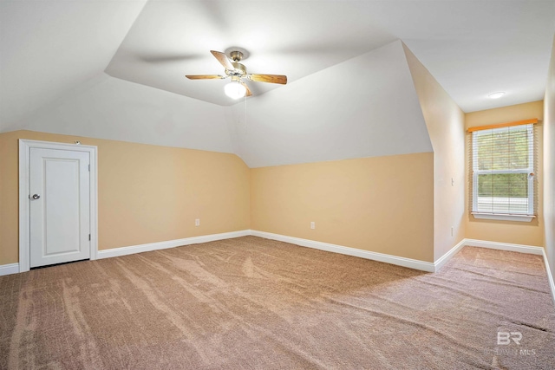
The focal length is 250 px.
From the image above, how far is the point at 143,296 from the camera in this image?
2.52 m

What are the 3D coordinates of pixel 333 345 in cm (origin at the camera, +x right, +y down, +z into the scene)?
(38, 109, 171)

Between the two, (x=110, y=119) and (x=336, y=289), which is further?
(x=110, y=119)

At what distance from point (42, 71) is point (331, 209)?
12.6 ft

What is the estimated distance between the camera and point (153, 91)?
3.62 metres

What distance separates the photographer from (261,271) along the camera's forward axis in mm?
3258

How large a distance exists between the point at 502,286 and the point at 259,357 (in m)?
2.75

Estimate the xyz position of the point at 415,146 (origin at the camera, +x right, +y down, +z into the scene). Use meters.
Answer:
(1.78, -0.50, 3.25)

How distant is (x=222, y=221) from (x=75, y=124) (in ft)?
9.73

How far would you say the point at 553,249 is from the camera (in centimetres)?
236

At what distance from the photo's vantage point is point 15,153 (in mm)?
3264

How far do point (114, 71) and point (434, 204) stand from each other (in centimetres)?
425

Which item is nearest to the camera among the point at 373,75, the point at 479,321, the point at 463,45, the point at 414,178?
the point at 479,321

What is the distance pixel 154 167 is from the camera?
4453mm

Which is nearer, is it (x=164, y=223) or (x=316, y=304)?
(x=316, y=304)

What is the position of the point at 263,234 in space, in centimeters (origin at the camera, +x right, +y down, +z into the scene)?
(-31, 108, 550)

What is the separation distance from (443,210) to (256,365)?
10.4 feet

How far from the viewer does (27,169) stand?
3.34 m

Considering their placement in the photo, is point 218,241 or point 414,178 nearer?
point 414,178

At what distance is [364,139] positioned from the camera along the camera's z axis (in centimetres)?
362

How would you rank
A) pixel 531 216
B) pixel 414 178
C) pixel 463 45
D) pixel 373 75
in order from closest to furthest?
pixel 463 45 → pixel 373 75 → pixel 414 178 → pixel 531 216

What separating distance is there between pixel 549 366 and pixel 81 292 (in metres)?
3.84

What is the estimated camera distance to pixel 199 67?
2.90m
